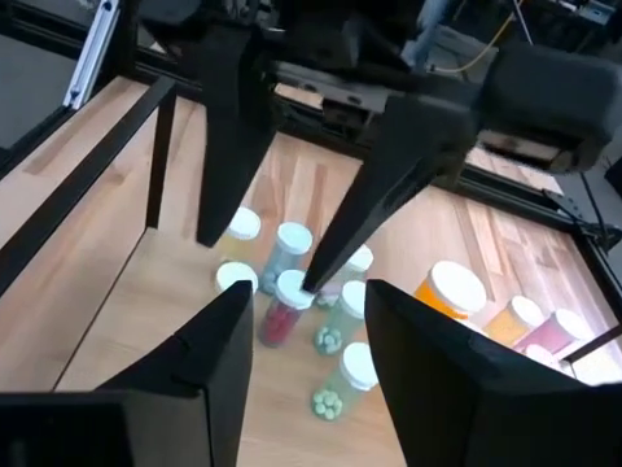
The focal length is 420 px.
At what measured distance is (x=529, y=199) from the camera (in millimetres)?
700

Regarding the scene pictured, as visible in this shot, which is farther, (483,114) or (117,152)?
(117,152)

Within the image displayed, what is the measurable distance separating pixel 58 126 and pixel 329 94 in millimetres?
409

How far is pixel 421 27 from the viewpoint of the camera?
151 millimetres

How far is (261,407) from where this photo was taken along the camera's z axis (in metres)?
0.273

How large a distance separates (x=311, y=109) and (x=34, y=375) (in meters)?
0.499

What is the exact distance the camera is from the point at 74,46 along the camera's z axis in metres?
0.553

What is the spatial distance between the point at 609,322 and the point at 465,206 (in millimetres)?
226

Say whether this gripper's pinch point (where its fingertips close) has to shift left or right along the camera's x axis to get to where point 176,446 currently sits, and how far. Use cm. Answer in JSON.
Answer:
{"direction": "left", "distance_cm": 1.7}

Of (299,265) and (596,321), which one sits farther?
(596,321)

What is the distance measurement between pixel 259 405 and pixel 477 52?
454.7cm

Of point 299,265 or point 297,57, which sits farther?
point 299,265

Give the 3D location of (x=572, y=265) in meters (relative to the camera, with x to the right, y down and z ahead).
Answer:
(0.368, 0.045, 0.625)

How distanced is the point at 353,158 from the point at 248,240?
14.33 inches

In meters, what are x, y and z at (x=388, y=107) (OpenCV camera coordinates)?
(0.025, -0.041, 0.139)

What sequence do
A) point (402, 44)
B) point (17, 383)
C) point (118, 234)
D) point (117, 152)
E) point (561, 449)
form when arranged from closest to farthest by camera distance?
1. point (561, 449)
2. point (402, 44)
3. point (117, 152)
4. point (17, 383)
5. point (118, 234)

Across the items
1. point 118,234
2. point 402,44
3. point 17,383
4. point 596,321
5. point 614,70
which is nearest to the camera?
point 614,70

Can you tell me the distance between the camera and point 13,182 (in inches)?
14.87

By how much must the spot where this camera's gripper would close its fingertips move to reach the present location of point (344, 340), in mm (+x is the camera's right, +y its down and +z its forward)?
(21, 59, 198)

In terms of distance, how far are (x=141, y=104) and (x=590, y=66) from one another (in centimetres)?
20.1

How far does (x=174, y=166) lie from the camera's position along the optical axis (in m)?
0.474

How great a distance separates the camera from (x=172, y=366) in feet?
0.204

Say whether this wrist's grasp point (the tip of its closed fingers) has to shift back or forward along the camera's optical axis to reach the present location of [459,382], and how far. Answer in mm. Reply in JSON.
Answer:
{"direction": "back", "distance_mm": 44}

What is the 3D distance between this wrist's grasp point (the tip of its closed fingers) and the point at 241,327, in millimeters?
31

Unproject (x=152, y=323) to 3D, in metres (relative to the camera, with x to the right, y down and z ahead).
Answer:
(-0.110, 0.062, 0.284)

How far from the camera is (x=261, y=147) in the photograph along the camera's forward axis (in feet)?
0.633

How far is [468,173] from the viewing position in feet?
2.242
